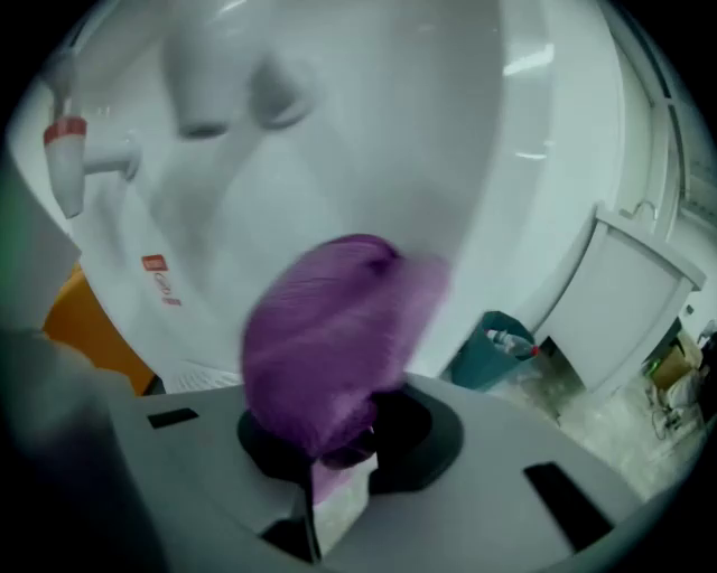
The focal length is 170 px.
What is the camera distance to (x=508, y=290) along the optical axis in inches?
20.35

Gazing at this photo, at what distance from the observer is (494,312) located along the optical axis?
559 mm

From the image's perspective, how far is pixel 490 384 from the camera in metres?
0.457
